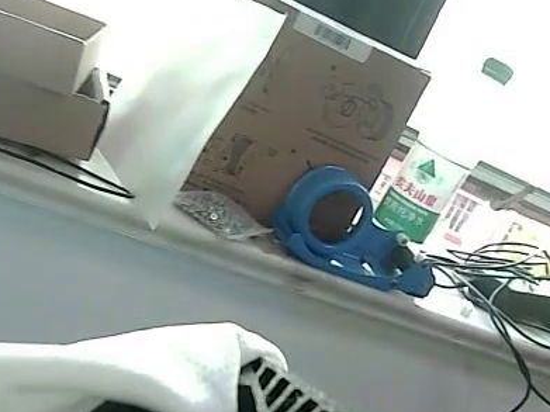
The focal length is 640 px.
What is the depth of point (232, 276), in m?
0.62
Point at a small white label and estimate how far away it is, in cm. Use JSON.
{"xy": [308, 26], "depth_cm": 64.5}
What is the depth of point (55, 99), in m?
0.59
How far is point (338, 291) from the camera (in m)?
0.65
